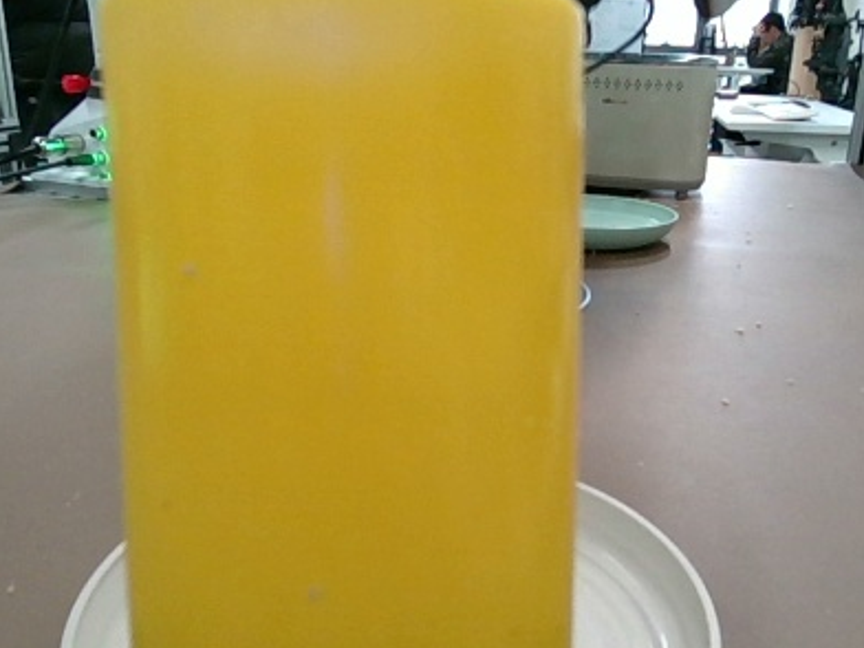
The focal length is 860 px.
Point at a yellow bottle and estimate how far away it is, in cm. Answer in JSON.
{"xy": [344, 78], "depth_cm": 7.0}
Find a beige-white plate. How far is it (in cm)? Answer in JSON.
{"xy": [642, 611], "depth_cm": 28.5}
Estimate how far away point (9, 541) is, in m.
0.34
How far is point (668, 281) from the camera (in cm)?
74.2
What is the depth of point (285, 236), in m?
0.07
